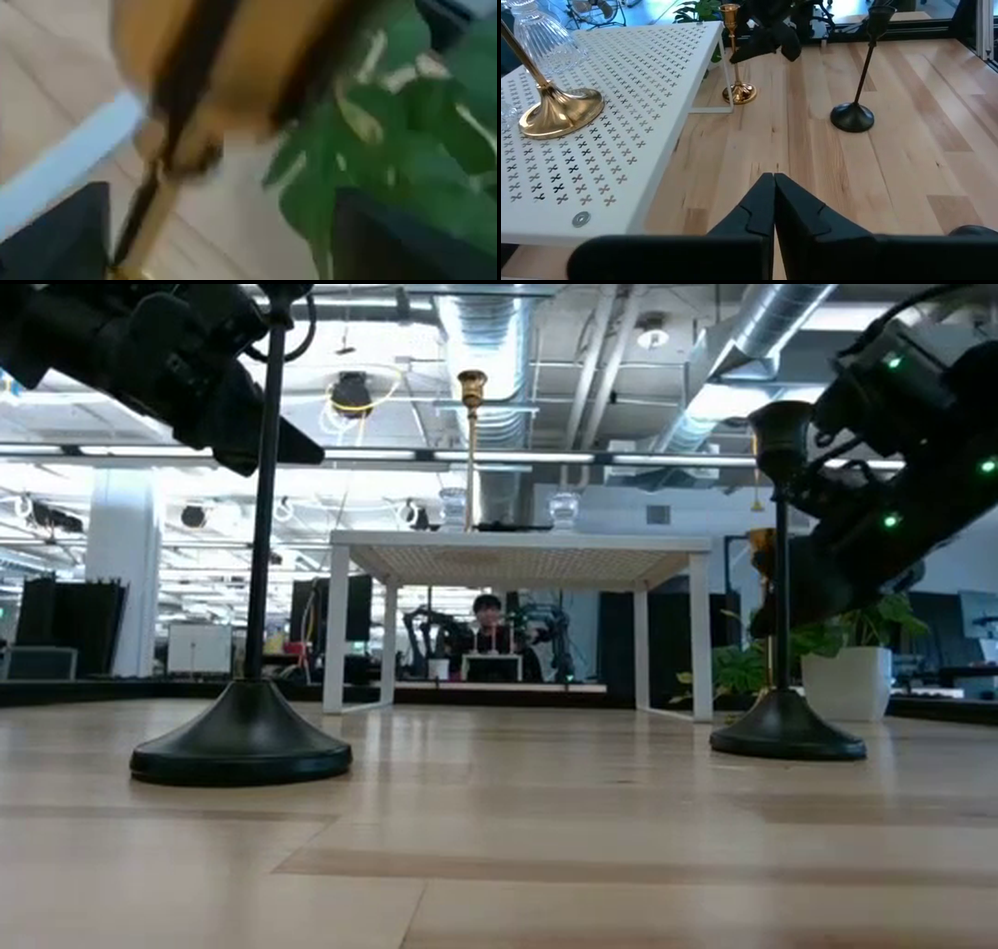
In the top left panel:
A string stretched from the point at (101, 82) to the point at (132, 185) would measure 1.9 in.
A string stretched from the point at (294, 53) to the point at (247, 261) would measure 5.3 in.
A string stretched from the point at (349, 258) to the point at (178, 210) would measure 4.4 in.
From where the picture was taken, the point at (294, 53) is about 3.0 in away.
